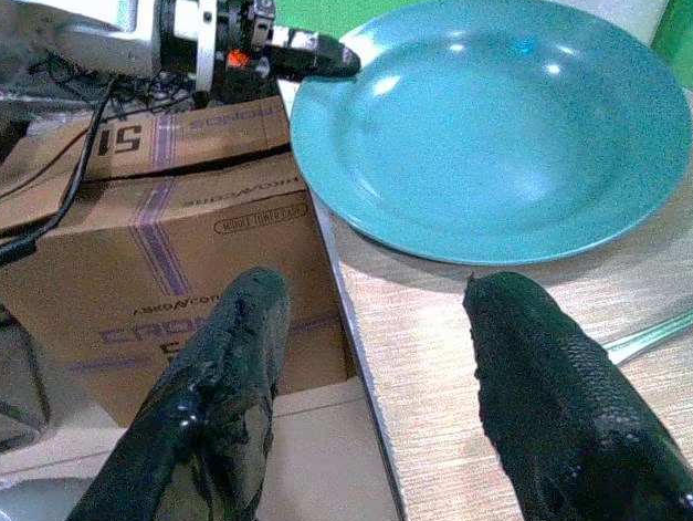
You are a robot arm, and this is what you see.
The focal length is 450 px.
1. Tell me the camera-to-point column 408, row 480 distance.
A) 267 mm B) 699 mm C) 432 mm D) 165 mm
D)
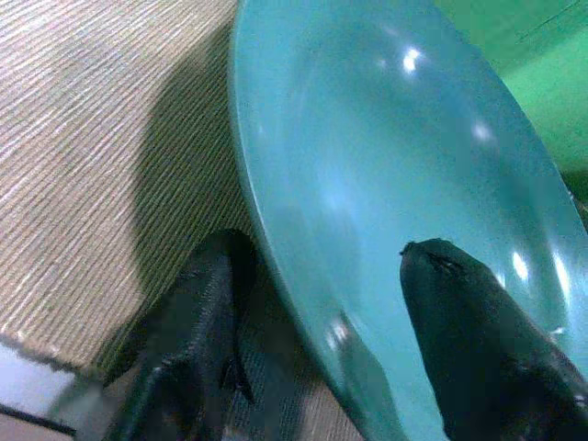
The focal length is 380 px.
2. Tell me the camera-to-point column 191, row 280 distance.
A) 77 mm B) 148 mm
A)
